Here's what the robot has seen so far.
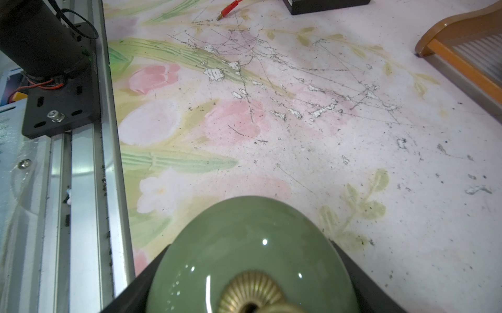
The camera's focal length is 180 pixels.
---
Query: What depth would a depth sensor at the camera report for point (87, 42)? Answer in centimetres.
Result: Point (87, 42) sits about 24.9 cm away.
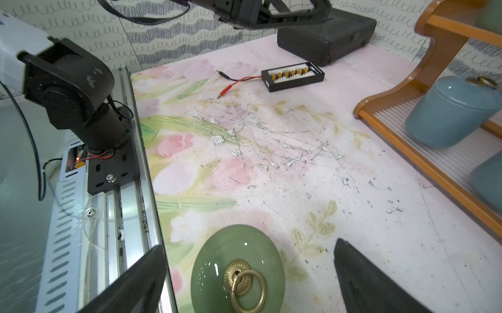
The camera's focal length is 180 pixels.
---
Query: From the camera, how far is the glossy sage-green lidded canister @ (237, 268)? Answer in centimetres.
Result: About 12.9 cm.
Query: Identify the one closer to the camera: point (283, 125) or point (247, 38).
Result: Looks like point (283, 125).
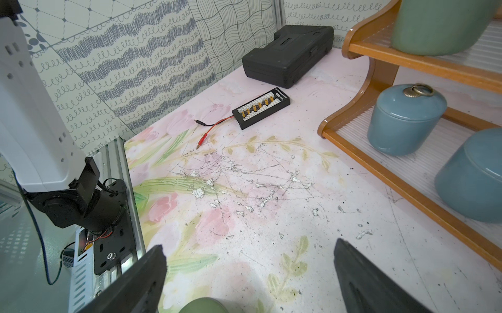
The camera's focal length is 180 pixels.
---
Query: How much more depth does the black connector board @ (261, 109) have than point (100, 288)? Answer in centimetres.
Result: Around 15.7 cm deeper.
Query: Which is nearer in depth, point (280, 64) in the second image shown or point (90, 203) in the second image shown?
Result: Point (90, 203) in the second image shown, by the look of it.
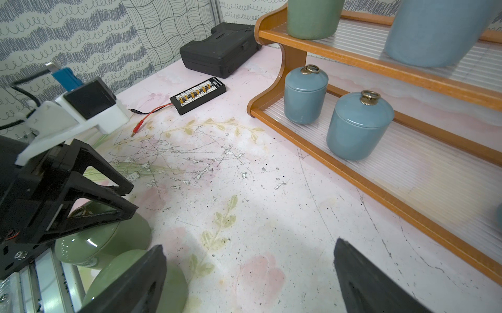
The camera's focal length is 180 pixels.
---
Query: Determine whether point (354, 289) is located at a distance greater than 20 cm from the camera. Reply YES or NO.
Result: NO
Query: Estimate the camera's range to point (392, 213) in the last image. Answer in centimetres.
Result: Roughly 25.3 cm from the viewpoint.
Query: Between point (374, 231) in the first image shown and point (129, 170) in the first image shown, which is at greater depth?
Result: Point (129, 170) in the first image shown is further.
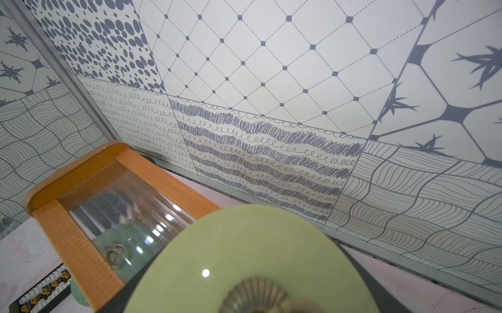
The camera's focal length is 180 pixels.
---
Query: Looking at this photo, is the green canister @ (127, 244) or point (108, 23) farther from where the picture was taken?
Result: I think point (108, 23).
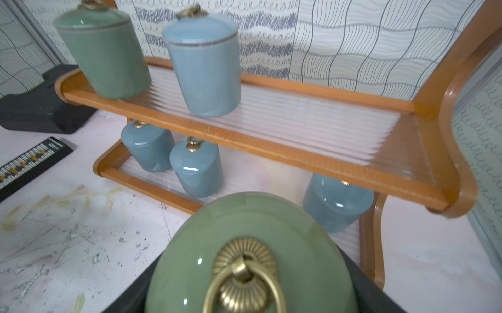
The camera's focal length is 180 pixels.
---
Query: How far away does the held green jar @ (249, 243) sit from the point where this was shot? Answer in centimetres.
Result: I'd say 6.1 cm.
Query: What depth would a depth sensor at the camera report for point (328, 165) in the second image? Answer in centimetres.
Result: 28.9 cm, roughly.
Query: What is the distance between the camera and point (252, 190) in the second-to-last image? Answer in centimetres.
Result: Its depth is about 50.5 cm.
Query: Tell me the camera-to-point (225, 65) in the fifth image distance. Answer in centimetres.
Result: Approximately 29.4 cm.
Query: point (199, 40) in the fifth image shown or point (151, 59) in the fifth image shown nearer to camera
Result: Closer: point (199, 40) in the fifth image shown
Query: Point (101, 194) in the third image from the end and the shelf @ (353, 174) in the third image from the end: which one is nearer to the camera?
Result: Point (101, 194) in the third image from the end is closest.
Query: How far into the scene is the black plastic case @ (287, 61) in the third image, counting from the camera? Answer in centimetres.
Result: 45.9 cm.
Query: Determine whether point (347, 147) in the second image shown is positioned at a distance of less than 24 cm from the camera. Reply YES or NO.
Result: NO
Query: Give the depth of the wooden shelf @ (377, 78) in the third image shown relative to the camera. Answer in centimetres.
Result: Somewhere near 32.5 cm.
